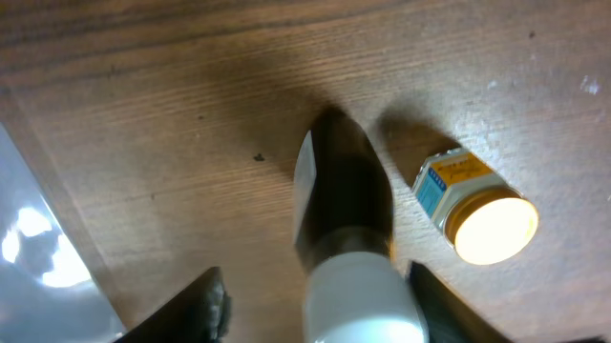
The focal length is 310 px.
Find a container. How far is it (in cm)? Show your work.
Location: (484, 217)
Edge pixels: (445, 236), (499, 176)
Size in the image = sqrt((499 - 445)^2 + (236 - 176)^2) = 81 px
Actual size: about 3.8 cm
Distance from the camera = focal length * actual size / size in the image = 310 * 3.8 / 81 = 14.5 cm
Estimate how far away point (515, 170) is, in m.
0.186
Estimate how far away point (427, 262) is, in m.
0.221
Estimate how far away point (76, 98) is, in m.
0.149
